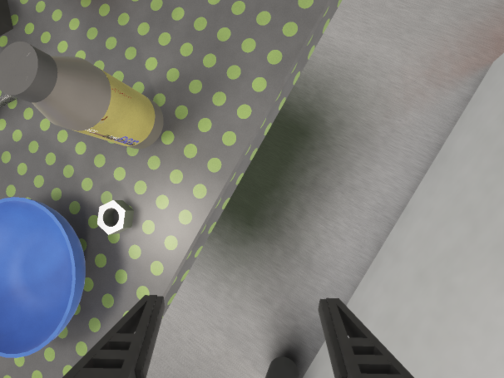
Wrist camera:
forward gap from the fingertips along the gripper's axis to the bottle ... 12.1 cm
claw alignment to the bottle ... 10.0 cm left; 3.8 cm up
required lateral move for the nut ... left
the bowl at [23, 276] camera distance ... 30.8 cm
